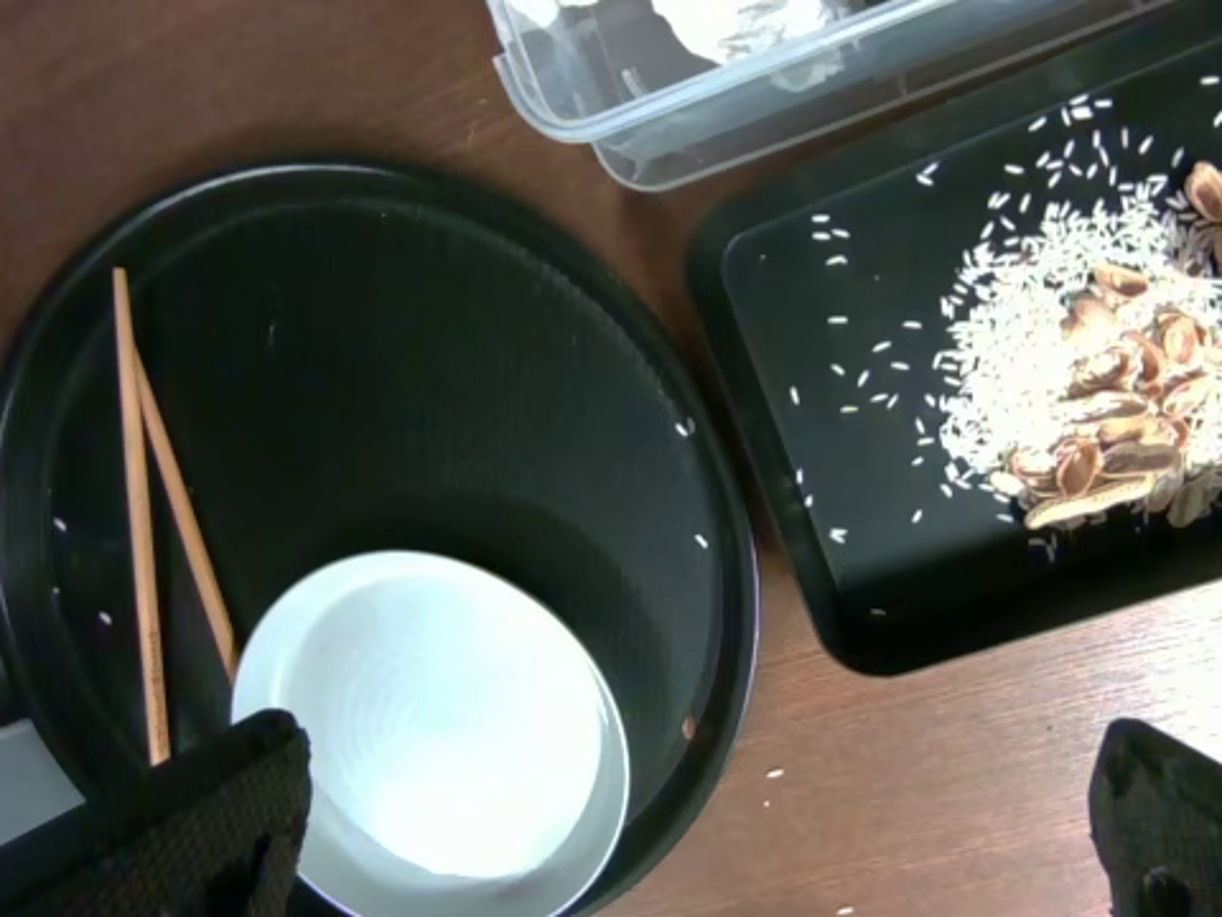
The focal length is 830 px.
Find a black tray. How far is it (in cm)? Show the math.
Location: (938, 587)
Edge pixels: (1059, 58), (1217, 574)
Size in pixels = √((1217 − 1059)² + (574 − 58)²) = 540 px
Physical size ≈ 19.8 cm
Distance from the camera = focal length × physical size / size in pixels = 830 × 19.8 / 540 = 30.4 cm
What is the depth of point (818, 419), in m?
0.334
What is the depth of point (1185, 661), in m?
0.328
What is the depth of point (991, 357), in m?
0.319
